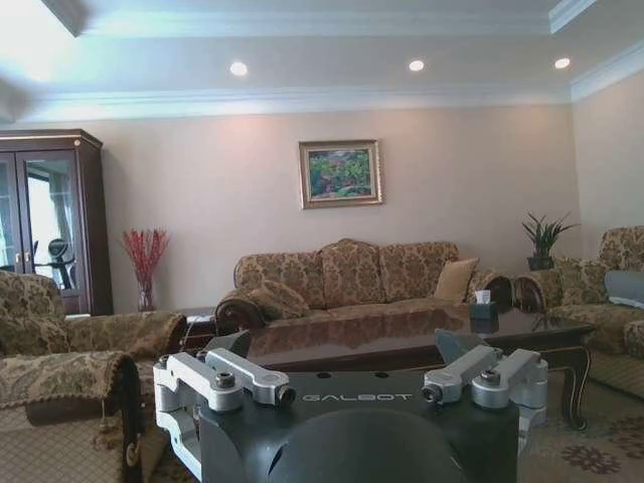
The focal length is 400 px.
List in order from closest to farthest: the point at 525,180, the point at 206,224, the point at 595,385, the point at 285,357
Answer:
1. the point at 285,357
2. the point at 595,385
3. the point at 206,224
4. the point at 525,180

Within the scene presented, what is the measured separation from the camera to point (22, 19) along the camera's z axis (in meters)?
2.351

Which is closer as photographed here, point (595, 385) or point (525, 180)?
point (595, 385)

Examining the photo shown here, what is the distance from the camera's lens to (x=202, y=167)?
3.577m

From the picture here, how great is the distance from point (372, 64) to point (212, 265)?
222.3 centimetres

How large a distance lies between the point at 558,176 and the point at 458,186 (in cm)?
110.8

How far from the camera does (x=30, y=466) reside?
1.343 m

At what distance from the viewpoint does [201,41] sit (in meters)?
2.732

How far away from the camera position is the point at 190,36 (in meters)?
2.662

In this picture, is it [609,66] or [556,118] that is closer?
[609,66]

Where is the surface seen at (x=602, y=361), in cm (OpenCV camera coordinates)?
(158.9, 66.1, 224.6)

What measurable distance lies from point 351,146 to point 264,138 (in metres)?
0.823

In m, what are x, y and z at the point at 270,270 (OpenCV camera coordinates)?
(-0.459, 0.201, 3.363)

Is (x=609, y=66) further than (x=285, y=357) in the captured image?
Yes

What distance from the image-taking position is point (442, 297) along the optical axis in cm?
332.1

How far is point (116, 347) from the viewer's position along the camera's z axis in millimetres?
2006

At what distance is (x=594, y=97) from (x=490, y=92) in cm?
97.9

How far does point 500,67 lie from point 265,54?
2131mm

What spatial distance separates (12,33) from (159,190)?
142.8 centimetres

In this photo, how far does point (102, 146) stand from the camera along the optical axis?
135.75 inches

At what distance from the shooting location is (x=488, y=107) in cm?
396.0

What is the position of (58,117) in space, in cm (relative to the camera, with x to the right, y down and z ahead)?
(-230.9, -112.4, 340.8)

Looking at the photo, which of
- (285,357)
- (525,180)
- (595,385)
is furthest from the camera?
(525,180)
